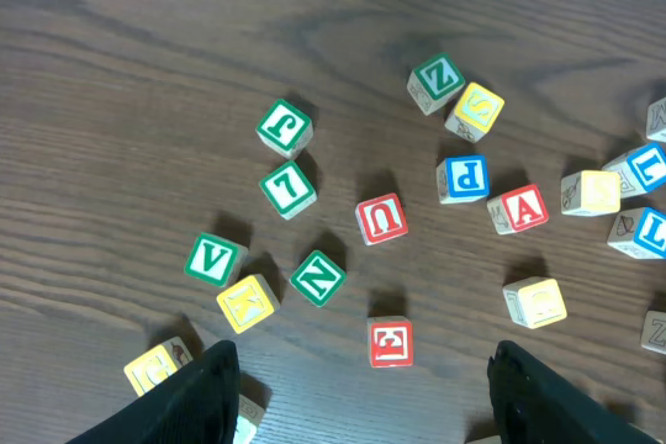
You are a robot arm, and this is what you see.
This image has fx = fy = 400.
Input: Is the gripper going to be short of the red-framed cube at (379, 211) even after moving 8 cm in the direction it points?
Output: Yes.
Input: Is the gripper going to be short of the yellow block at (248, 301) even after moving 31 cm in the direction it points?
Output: No.
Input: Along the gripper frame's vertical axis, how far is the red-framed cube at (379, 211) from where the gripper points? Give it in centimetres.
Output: You'd move 4.7 cm down.
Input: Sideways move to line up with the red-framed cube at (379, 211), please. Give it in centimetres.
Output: About 1.3 cm to the right, I think.
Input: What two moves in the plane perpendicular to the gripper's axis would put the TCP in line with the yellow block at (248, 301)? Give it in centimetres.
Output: It's 7.7 cm to the left and 9.7 cm down in the gripper's frame.
